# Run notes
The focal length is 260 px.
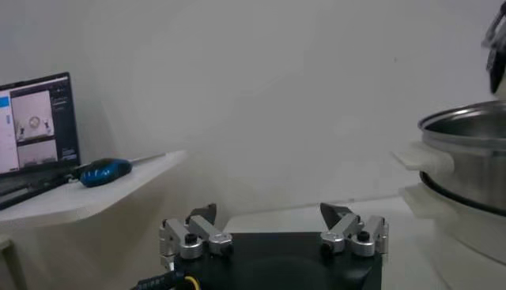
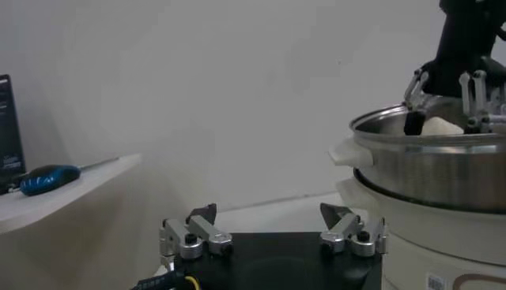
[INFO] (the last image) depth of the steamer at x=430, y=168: 255 mm
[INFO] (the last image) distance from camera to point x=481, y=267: 252 mm
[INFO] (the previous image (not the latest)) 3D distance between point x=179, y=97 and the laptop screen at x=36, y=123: 379 mm
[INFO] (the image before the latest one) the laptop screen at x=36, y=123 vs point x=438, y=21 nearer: point x=438, y=21
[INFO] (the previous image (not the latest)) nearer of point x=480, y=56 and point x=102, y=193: point x=102, y=193
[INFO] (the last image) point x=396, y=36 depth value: 602 mm
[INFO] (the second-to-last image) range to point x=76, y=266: 899 mm
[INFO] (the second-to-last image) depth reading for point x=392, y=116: 607 mm
